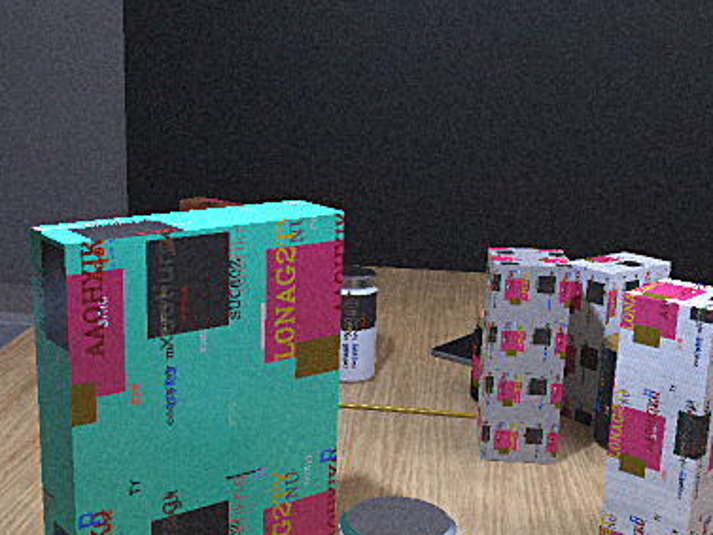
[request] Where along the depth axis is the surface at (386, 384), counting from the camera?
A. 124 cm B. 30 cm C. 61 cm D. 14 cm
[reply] A. 124 cm
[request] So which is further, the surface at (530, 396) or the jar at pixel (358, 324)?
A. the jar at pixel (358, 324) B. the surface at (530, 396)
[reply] A. the jar at pixel (358, 324)
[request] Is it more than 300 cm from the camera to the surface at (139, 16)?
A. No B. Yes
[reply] A. No
